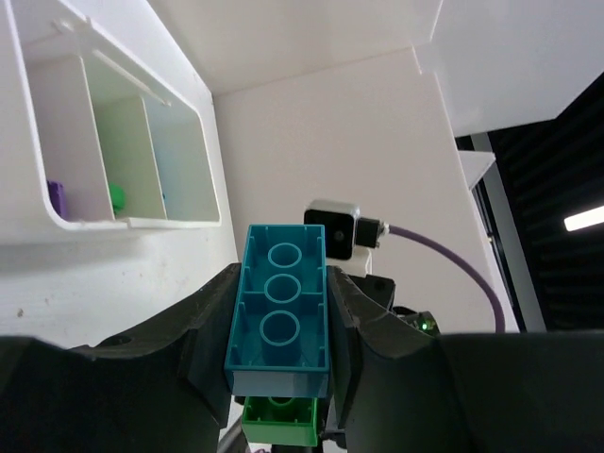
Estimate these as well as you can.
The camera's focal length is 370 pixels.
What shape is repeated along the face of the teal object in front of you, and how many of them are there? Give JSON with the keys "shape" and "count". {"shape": "circle", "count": 3}
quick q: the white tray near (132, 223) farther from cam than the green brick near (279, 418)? Yes
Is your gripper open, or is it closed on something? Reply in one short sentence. My gripper is closed on a teal brick.
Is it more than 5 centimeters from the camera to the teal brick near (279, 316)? Yes
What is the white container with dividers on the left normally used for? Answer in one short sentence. It is normally used for sorting and storing small items in separate compartments.
